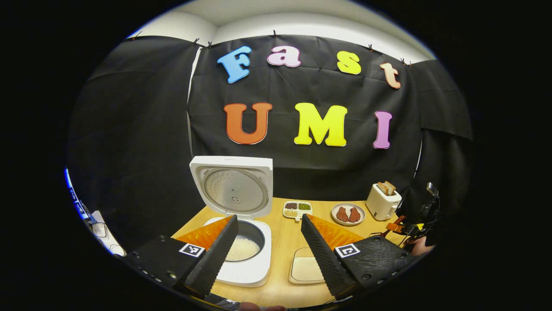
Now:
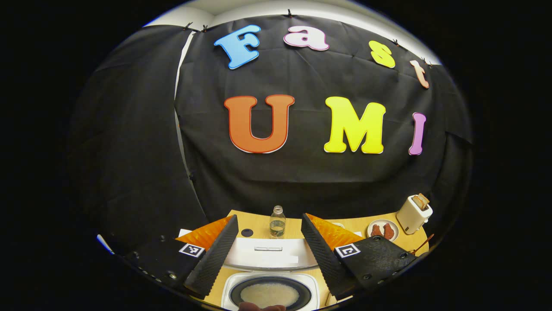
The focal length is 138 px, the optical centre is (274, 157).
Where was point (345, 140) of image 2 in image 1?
[311, 135]
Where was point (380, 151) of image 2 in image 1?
[343, 144]
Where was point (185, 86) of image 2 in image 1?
[195, 94]
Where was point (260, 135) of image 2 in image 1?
[248, 131]
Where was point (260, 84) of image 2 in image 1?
[249, 95]
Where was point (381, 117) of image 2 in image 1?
[343, 116]
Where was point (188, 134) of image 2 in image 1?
[196, 129]
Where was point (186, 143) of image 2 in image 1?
[194, 136]
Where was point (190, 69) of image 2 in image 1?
[199, 80]
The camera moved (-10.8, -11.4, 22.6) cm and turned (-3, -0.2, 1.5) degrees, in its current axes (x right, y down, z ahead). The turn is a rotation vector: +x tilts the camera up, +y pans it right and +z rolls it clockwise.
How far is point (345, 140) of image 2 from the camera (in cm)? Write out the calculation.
Match in image 1: (311, 135)
Lens distortion: too large to triangulate
Depth by eye ≈ 58.1 cm
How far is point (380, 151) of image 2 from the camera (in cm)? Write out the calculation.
Match in image 1: (343, 144)
Lens distortion: too large to triangulate
Depth by eye ≈ 54.9 cm
